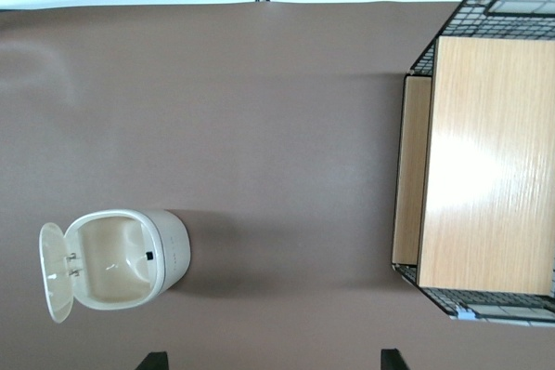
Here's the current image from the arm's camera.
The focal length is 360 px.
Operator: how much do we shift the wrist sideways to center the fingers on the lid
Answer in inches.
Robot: 11.4 in to the left
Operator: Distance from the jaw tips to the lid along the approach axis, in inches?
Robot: Roughly 10.7 in
